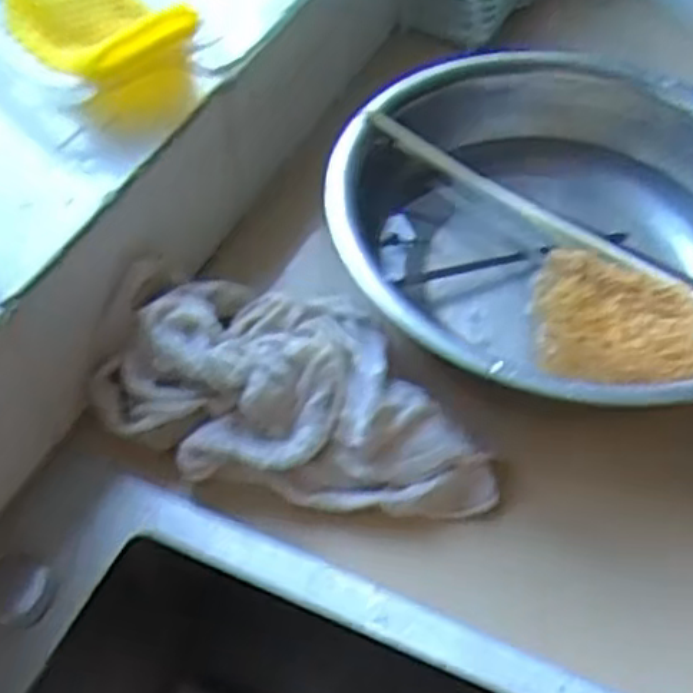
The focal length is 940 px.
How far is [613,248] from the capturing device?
0.577 meters

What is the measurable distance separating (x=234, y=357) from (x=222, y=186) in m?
0.170

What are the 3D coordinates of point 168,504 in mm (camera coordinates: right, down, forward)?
(-94, 84, 495)

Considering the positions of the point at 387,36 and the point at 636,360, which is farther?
the point at 387,36

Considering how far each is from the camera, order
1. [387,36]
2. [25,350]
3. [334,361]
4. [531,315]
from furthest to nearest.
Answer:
[387,36]
[531,315]
[334,361]
[25,350]

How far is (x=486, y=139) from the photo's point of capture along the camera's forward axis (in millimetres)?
638

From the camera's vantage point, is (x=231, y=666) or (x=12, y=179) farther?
(x=231, y=666)

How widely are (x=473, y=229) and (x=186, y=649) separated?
0.325 meters

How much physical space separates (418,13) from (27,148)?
1.257 ft

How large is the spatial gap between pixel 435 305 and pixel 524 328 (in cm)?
5.7

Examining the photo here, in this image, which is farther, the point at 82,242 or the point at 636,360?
the point at 636,360

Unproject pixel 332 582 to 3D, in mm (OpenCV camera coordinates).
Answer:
(-7, 118, 466)

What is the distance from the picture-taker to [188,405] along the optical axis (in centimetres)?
48.8

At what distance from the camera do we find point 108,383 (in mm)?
512

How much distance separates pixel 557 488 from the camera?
0.516 meters

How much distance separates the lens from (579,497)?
1.696ft

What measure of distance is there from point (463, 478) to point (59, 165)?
0.273 meters

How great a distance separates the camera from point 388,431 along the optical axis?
481 millimetres

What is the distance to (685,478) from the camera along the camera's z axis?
508mm

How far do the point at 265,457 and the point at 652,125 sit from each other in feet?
1.151

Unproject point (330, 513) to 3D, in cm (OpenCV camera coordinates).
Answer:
(-0.9, 8.7, 48.8)

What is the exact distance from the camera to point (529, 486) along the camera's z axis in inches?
20.34

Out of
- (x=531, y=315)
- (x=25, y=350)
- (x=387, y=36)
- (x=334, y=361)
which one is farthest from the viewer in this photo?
(x=387, y=36)
